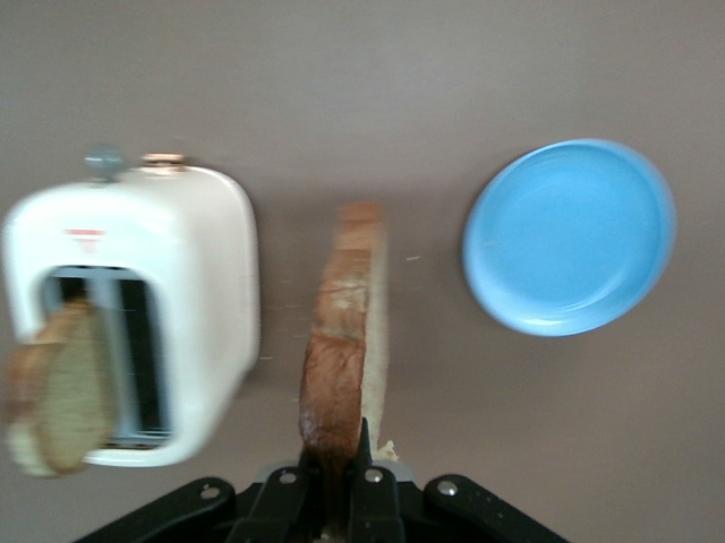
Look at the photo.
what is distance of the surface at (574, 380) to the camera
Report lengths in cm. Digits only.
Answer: 50.7
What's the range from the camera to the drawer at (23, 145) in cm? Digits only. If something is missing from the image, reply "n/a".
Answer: n/a
